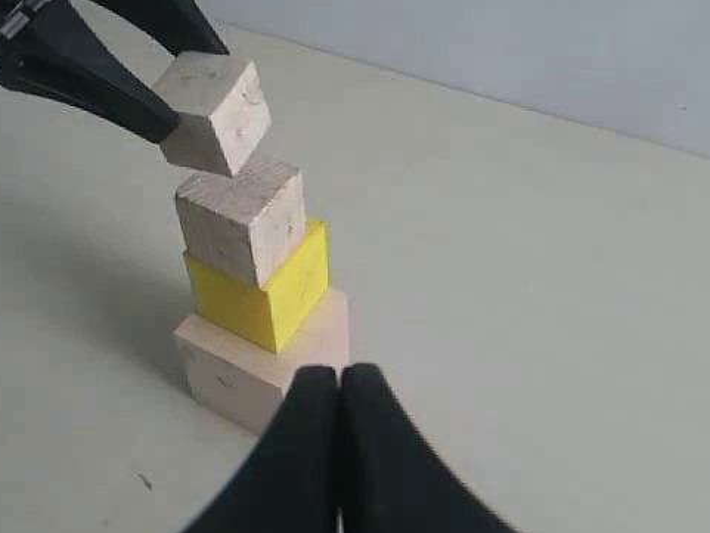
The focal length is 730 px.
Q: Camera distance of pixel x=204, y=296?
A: 43.6cm
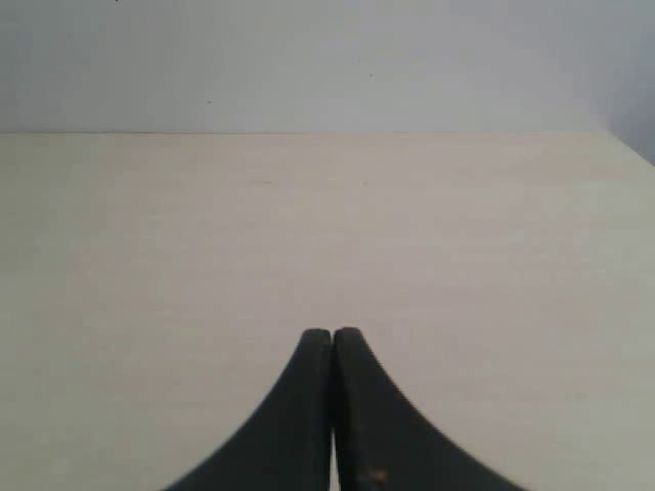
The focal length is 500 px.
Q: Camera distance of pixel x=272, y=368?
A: 34.3cm
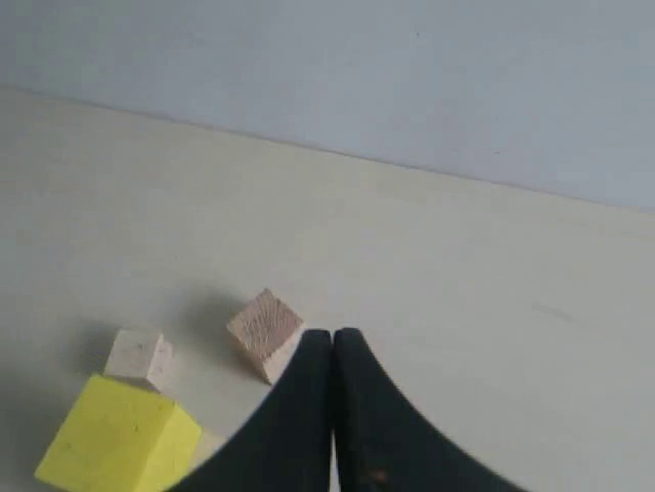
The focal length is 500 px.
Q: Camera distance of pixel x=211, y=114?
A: 63.5cm
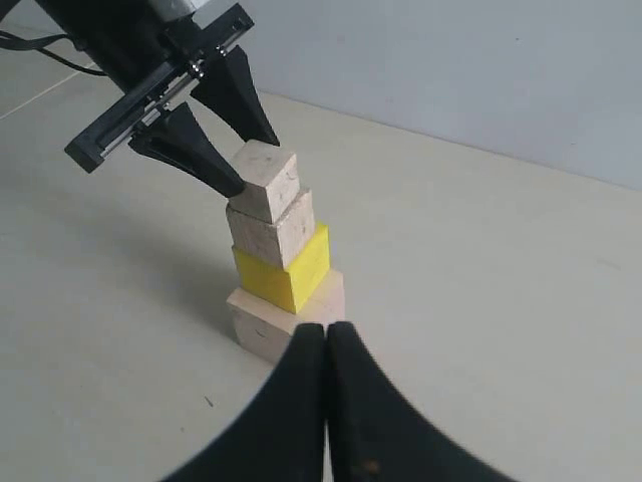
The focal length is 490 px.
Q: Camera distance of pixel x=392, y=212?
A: 64.0cm
